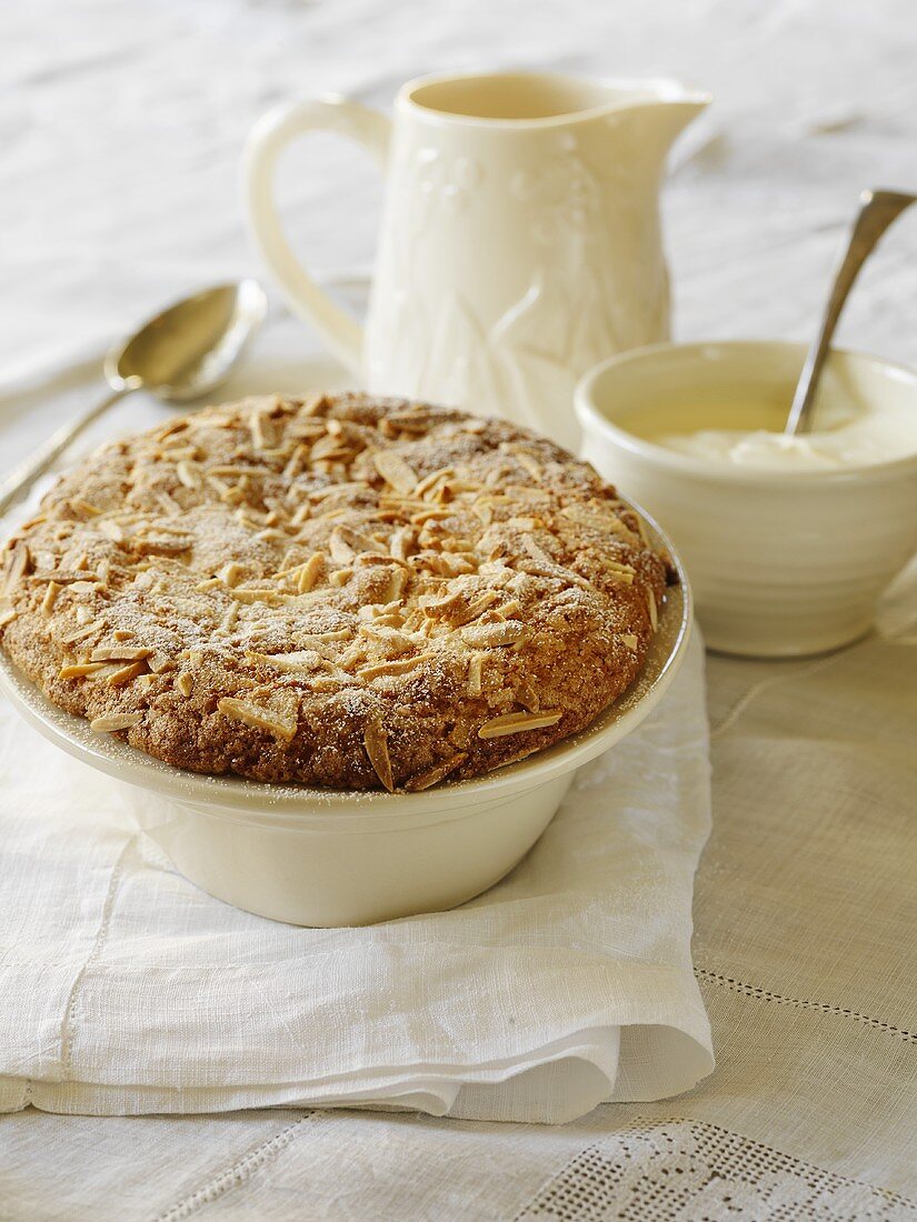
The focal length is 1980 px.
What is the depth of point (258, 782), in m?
0.49
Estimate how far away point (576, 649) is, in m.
0.51
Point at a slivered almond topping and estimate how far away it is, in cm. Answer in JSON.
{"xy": [518, 723], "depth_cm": 49.8}
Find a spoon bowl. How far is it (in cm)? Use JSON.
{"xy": [190, 343], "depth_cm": 78.2}
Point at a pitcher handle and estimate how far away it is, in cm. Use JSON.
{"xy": [269, 218], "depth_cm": 70.9}
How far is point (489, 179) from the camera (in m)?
0.66
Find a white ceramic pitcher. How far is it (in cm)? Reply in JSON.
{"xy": [494, 234], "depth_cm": 66.7}
